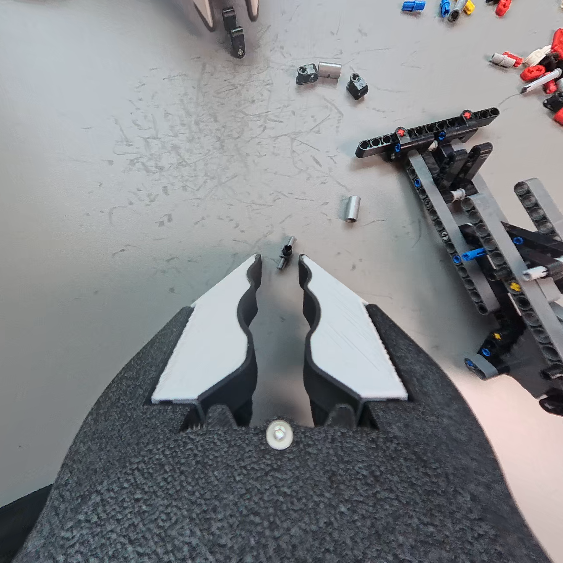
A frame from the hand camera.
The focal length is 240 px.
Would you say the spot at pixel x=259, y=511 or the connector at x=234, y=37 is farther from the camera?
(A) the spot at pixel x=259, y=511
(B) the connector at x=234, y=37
(B) the connector at x=234, y=37
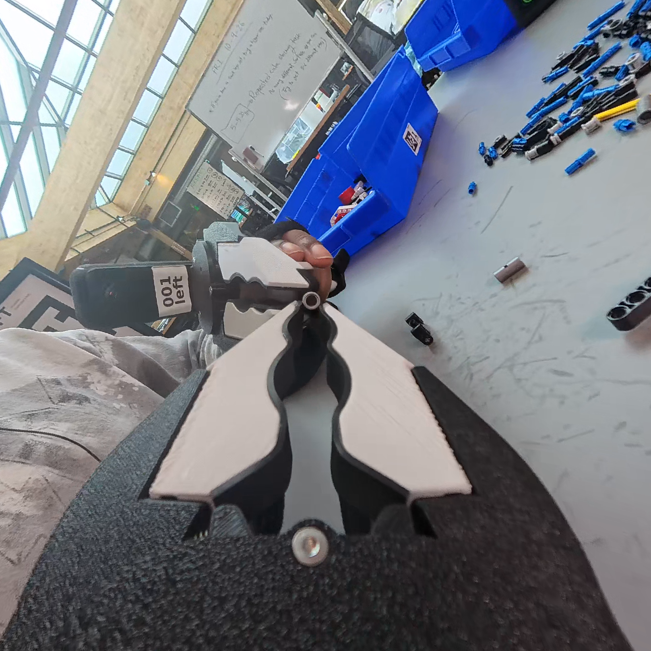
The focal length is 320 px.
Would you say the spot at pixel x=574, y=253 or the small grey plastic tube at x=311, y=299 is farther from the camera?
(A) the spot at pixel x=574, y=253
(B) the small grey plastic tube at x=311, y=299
(A) the spot at pixel x=574, y=253
